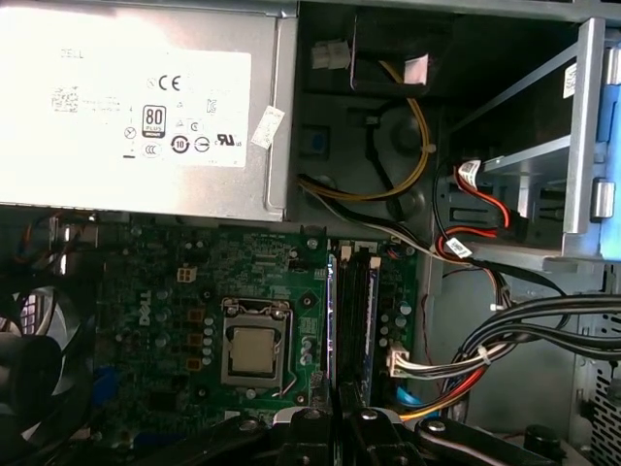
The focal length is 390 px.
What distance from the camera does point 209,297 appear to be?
28.7 cm

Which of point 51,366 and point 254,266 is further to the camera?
point 254,266

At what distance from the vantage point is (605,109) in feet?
0.461

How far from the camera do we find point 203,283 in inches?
11.32

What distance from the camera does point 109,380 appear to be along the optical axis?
0.283m

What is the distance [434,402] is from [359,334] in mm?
64

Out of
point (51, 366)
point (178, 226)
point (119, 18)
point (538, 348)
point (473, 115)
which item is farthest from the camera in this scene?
point (538, 348)

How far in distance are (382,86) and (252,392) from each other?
0.234 metres

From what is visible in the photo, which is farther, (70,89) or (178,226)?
(178,226)

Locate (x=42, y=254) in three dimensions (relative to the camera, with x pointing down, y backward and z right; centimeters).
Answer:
(1.0, -22.6, -15.8)

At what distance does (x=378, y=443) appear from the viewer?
8.8 centimetres

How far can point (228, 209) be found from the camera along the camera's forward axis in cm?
14.5

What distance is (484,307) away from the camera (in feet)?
1.000

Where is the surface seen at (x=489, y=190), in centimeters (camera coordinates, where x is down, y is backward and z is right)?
(-3.6, -29.0, 13.6)

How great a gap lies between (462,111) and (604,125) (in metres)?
0.155

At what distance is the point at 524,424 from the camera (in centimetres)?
31.5

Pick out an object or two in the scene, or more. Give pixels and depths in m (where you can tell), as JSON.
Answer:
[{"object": "green motherboard", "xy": [164, 282], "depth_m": 0.286}, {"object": "long thin blue ram stick", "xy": [331, 325]}, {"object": "silver processor socket", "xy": [252, 347], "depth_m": 0.284}]
